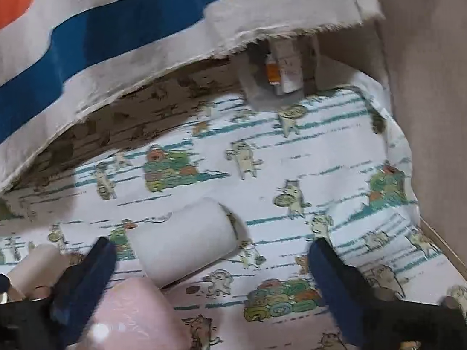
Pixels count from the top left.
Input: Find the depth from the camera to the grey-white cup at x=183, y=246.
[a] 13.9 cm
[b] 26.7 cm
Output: b
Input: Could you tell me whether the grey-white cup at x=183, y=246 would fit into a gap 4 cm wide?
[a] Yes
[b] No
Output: b
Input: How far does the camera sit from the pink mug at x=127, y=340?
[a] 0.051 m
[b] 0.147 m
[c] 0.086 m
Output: b
